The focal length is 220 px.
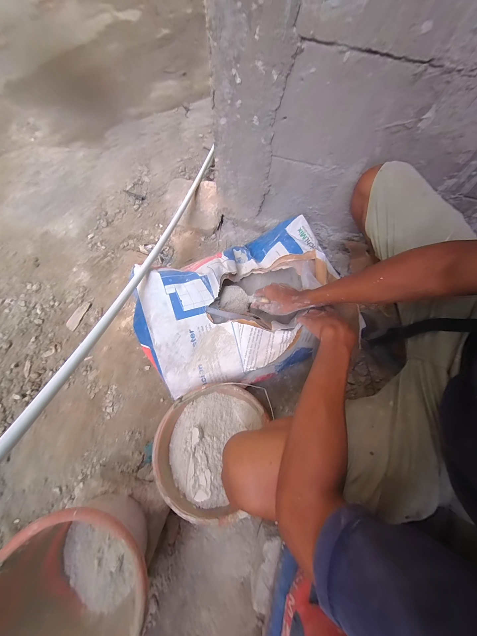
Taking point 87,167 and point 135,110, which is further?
point 135,110

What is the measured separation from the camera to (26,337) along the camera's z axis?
0.711 m

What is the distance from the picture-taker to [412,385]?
416 mm

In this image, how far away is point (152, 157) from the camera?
0.987 meters

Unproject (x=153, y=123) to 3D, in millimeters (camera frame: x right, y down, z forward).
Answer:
(-417, -954, 1075)

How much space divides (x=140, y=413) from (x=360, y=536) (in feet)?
1.843

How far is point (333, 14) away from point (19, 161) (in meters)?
1.305

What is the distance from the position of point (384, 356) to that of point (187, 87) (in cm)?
165.3

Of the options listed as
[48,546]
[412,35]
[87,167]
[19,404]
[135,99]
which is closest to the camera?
[412,35]

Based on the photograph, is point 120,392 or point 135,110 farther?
point 135,110

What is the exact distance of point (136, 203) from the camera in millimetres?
890

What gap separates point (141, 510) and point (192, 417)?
0.711 ft

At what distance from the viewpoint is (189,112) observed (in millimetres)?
1110

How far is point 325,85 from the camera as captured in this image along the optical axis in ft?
1.392

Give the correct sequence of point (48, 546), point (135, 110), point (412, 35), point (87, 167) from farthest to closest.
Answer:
point (135, 110)
point (87, 167)
point (48, 546)
point (412, 35)

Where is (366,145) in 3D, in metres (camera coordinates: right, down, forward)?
(0.292, -0.394, 0.502)

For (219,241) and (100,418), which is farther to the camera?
(219,241)

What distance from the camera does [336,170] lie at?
0.569 metres

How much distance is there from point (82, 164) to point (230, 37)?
2.965 feet

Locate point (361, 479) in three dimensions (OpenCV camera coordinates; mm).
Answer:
(168, 223, 302)

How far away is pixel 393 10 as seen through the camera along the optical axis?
333mm

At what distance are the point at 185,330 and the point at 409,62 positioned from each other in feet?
2.127

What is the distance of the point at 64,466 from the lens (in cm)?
56.2
